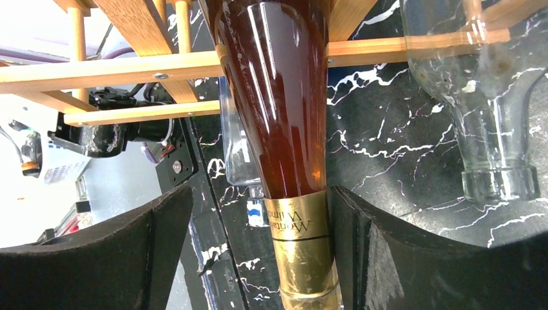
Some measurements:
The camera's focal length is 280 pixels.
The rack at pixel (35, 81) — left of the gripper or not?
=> Yes.
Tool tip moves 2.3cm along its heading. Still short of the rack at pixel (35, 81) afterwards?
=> Yes.
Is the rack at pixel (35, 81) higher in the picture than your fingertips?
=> Yes.
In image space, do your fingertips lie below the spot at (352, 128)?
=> Yes.
